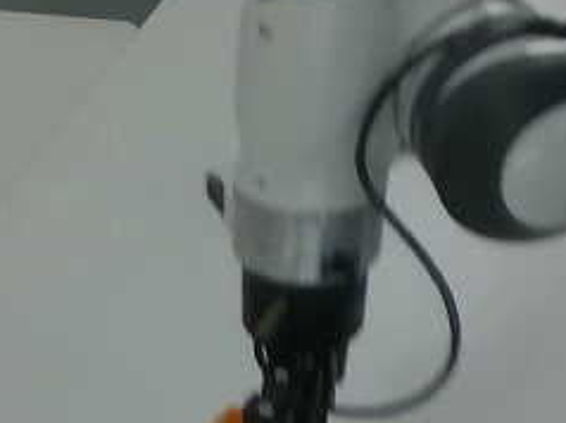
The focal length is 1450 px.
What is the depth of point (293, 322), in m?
0.836
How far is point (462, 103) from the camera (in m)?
0.707
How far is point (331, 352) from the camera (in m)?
0.850
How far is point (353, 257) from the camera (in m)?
0.808
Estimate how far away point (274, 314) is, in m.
0.839
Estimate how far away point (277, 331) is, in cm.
84.4
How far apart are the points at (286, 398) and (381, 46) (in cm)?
22.2
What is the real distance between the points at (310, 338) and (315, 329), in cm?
0.7
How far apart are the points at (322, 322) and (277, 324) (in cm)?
2.6
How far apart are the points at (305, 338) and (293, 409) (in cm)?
5.8
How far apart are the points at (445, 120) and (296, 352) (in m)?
0.185
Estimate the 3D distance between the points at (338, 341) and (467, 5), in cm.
20.3
